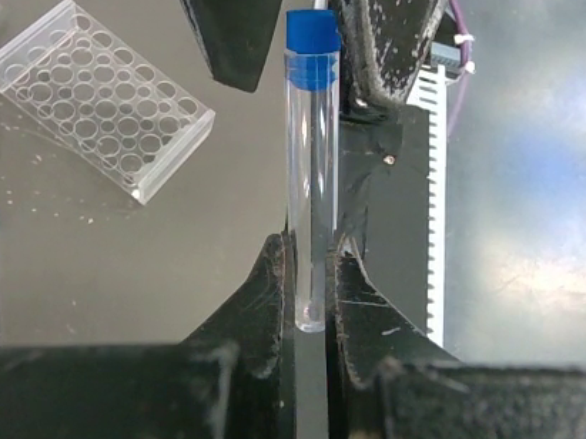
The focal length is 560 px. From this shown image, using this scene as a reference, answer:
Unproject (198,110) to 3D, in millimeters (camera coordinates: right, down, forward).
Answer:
(-72, -84, 424)

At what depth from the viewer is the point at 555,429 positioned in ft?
0.104

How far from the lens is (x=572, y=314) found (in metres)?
0.458

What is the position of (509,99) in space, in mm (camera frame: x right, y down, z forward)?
(204, -113, 509)

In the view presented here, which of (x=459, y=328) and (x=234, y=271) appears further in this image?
(x=459, y=328)

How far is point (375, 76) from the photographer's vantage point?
0.102 meters

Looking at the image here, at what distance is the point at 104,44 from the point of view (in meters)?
0.418

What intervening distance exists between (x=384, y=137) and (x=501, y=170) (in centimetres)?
11.4

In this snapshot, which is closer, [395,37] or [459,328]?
[395,37]

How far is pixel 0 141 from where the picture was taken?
380 millimetres

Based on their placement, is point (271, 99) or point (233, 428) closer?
point (233, 428)

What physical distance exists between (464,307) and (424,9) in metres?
0.364

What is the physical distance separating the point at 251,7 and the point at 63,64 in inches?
12.39

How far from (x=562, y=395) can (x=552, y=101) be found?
0.556 m

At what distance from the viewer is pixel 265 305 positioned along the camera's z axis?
0.097m

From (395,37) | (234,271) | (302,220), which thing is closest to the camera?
(395,37)

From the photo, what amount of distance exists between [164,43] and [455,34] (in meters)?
0.269

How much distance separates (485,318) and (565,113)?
22.8 centimetres

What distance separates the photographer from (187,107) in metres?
0.423

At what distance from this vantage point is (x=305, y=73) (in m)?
0.122

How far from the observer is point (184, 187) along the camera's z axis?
0.406 m

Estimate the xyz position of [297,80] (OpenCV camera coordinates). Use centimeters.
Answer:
(0.1, -3.1, 12.4)

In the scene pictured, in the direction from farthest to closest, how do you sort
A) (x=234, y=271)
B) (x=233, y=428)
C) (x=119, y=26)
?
(x=119, y=26), (x=234, y=271), (x=233, y=428)
